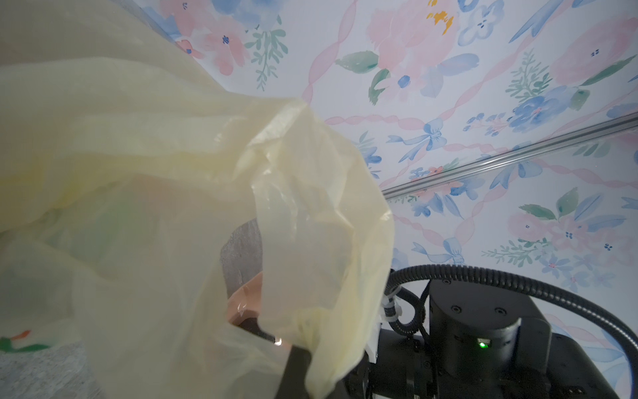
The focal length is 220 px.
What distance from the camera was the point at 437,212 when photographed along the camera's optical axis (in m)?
0.866

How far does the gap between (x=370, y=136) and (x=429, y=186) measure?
398 millimetres

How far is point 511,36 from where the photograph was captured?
1.483 ft

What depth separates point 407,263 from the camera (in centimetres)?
85.4

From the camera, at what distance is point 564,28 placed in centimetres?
44.5

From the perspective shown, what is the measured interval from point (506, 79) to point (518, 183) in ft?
1.322

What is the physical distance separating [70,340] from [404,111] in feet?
2.246

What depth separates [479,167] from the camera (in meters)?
0.823

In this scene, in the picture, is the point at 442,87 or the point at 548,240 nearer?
the point at 442,87

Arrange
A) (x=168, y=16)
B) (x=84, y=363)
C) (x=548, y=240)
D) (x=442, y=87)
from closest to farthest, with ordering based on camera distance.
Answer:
(x=84, y=363), (x=168, y=16), (x=442, y=87), (x=548, y=240)

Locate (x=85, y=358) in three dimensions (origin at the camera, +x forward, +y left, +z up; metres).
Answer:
(0.186, 0.192, -0.122)

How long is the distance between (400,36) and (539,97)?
462mm

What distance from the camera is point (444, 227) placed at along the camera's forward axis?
838 millimetres

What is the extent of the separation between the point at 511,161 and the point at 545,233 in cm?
24.8

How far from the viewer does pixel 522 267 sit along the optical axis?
69.8 centimetres

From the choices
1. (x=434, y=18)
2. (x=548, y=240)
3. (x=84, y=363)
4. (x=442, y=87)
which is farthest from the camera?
(x=548, y=240)

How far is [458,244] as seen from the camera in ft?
2.625

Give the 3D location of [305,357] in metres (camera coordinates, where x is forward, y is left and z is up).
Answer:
(0.071, 0.003, -0.046)

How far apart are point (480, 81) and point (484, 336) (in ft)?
1.986

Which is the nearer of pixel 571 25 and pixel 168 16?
pixel 168 16

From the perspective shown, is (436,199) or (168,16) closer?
(168,16)

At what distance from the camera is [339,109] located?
565mm

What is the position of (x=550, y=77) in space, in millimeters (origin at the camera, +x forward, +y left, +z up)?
(543, -576, 288)
